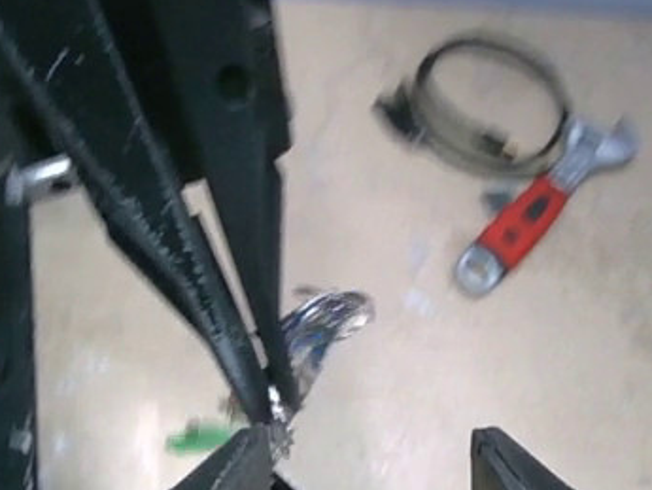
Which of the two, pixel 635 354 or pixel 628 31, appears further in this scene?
pixel 628 31

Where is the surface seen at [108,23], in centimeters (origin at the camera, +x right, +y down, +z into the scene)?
(-4.5, -4.7, 17.8)

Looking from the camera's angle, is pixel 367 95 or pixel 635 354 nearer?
pixel 635 354

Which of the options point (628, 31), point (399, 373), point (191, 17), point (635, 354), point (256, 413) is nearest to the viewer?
point (191, 17)

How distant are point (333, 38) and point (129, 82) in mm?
557

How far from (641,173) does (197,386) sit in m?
0.43

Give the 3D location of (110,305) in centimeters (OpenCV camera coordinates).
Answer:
(-13.4, 3.8, 52.3)

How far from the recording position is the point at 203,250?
0.19m

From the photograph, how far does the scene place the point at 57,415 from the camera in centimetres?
47.4

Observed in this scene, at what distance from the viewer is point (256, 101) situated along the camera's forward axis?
18.8 cm

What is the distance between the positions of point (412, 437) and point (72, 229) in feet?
0.85

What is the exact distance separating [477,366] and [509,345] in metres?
0.03

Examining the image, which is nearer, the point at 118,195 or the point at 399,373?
the point at 118,195

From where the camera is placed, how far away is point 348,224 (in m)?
0.60

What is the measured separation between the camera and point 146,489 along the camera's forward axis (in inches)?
18.05

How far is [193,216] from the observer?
19.5 cm

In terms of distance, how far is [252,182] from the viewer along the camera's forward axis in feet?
0.63

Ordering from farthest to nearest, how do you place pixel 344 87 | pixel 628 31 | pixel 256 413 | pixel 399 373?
pixel 628 31, pixel 344 87, pixel 399 373, pixel 256 413

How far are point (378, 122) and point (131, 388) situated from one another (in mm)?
302

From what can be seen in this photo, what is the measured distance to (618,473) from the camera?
52.2cm

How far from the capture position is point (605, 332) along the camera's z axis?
59.0 centimetres

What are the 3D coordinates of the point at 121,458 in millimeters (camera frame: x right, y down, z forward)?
(-114, 120, 466)

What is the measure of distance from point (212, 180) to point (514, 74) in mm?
608
